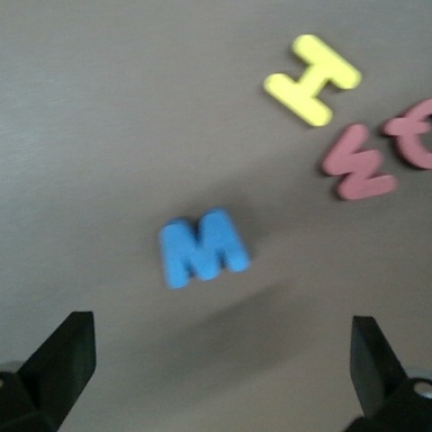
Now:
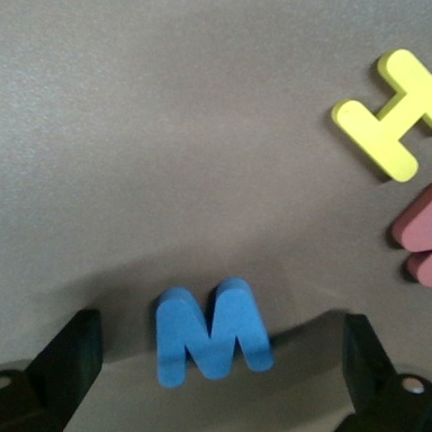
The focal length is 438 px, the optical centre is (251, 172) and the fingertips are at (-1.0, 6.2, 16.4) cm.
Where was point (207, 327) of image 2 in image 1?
[198, 242]
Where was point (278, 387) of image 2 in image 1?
[254, 280]
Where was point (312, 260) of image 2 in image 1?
[267, 189]
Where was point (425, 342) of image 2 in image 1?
[358, 242]
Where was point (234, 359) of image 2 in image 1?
[220, 264]
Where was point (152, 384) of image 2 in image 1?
[162, 288]
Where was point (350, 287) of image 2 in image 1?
[297, 206]
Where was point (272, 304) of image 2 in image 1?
[243, 222]
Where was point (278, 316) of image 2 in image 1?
[248, 231]
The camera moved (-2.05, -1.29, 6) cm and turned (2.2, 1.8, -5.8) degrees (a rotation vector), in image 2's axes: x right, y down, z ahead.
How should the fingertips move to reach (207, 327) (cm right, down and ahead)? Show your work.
Match in image 1: (198, 242)
Lens distortion: small
Without the rotation = (198, 242) rotated by (-2.2, -1.8, 5.8) degrees = (176, 253)
Shift in y = 253 − 327 = -74 px
Pixels from centre = 253 − 172 = 81 px
Depth = (focal length × move down − pixels from centre × move ahead) / shift = (438 × (-1.29) − 81 × 6) / (-74) = (-565.02 − 486) / (-74) = -1051.02 / (-74) = 14.2 cm
Right of the camera = (x − centre x) × depth / focal length = (207 − 251) × 14.2 / 438 = -1.4 cm
Down from the camera = (y − centre y) × depth / focal length = (327 − 172) × 14.2 / 438 = 5.0 cm
Offset = (right, down, depth) − fingertips = (-1.4, 5.0, 14.2) − (-1.0, 6.2, 16.4) = (-0.4, -1.2, -2.2) cm
Would the fingertips close on that exact spot? maybe
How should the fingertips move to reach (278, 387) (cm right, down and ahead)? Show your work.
Match in image 1: (254, 280)
Lens distortion: small
Without the rotation = (254, 280) rotated by (-2.2, -1.8, 5.8) degrees = (228, 297)
Shift in y = 297 − 387 = -90 px
Pixels from centre = 297 − 172 = 125 px
Depth = (focal length × move down − pixels from centre × move ahead) / shift = (438 × (-1.29) − 125 × 6) / (-90) = (-565.02 − 750) / (-90) = -1315.02 / (-90) = 14.6 cm
Right of the camera = (x − centre x) × depth / focal length = (278 − 251) × 14.6 / 438 = 0.9 cm
Down from the camera = (y − centre y) × depth / focal length = (387 − 172) × 14.6 / 438 = 7.2 cm
Offset = (right, down, depth) − fingertips = (0.9, 7.2, 14.6) − (-1.0, 6.2, 16.4) = (1.9, 1.0, -1.8) cm
Would the fingertips close on that exact spot? yes
